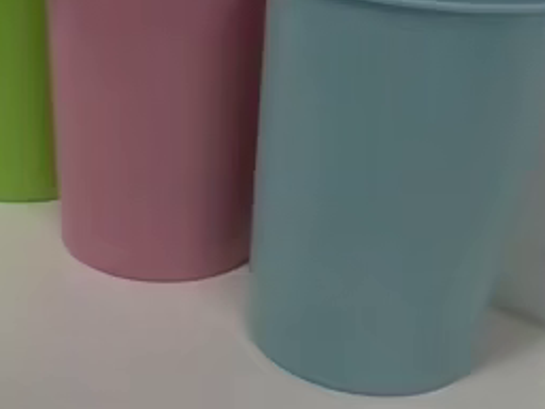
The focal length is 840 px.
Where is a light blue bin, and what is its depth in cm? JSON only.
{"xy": [397, 128], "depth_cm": 40.0}
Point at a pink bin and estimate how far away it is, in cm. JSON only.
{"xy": [156, 43], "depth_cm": 49.0}
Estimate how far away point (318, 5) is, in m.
0.388
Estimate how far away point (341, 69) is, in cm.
39.5
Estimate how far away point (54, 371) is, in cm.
48.7
